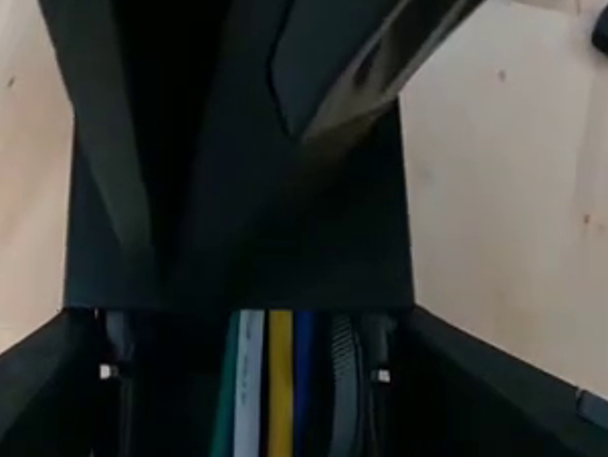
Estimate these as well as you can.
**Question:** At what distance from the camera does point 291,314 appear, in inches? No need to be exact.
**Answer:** 4

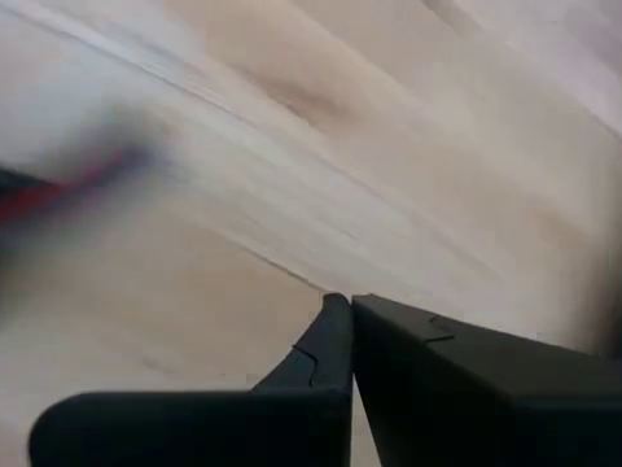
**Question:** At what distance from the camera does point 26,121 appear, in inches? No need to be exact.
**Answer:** 5

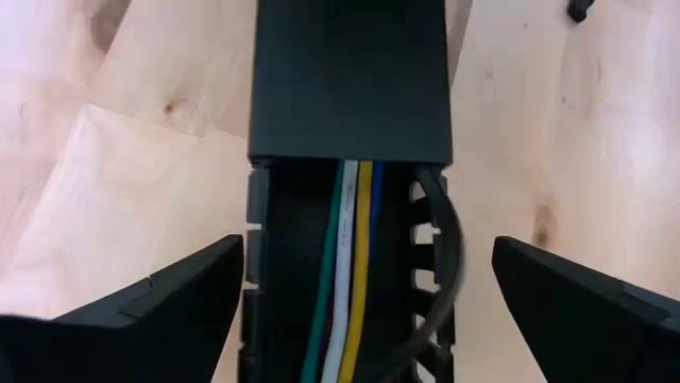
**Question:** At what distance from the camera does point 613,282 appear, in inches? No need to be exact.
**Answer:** 3

